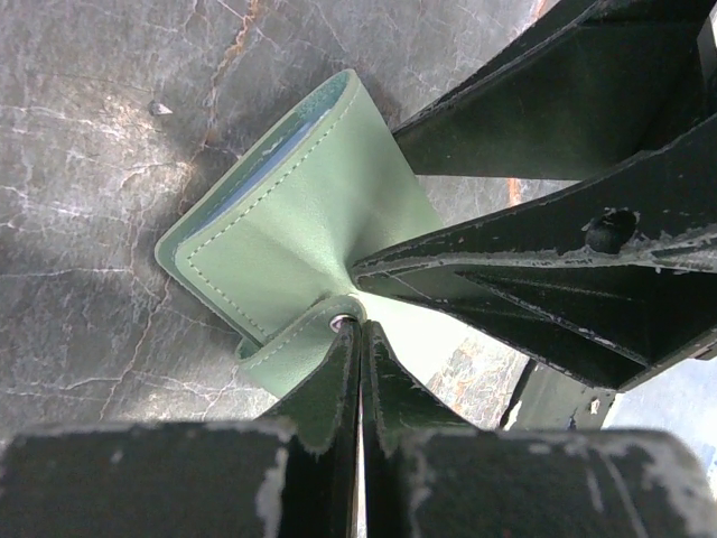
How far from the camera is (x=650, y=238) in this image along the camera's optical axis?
75 millimetres

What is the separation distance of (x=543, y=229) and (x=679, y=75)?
2.42 inches

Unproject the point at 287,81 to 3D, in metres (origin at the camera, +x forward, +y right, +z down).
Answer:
(0.142, -0.021, -0.055)

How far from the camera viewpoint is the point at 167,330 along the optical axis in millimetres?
138

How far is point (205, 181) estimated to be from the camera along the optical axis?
0.442 feet

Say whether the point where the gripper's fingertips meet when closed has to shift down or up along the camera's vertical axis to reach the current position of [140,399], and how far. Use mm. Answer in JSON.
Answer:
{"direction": "down", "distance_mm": 18}

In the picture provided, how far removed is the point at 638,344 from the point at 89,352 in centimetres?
13.6

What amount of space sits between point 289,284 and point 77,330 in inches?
2.16

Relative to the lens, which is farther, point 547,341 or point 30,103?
point 547,341

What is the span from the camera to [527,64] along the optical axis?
0.121m

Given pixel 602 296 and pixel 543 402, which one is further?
pixel 543 402

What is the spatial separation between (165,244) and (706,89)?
0.445ft

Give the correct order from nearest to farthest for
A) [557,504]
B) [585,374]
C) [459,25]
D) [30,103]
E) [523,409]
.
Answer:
[557,504] < [30,103] < [585,374] < [459,25] < [523,409]

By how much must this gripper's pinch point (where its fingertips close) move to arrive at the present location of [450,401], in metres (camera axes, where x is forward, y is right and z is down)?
(0.078, 0.043, 0.043)

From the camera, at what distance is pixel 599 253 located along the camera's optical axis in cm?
8.4

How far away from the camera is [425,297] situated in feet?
0.456

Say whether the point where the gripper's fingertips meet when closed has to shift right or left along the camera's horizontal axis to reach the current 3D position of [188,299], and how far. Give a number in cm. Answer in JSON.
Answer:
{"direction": "left", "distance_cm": 4.9}

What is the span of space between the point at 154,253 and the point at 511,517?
0.121 m

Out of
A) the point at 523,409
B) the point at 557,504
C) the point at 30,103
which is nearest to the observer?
the point at 557,504

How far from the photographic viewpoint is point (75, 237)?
0.119 m

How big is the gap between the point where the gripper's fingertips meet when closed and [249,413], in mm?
48

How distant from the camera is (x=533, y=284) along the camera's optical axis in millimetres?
118

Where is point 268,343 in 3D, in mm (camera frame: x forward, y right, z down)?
(141, -26, 22)

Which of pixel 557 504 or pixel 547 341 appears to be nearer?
pixel 557 504

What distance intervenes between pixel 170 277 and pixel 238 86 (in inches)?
2.20

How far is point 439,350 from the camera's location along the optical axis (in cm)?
19.4

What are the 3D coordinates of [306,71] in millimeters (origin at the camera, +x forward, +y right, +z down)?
(145, -16, -59)
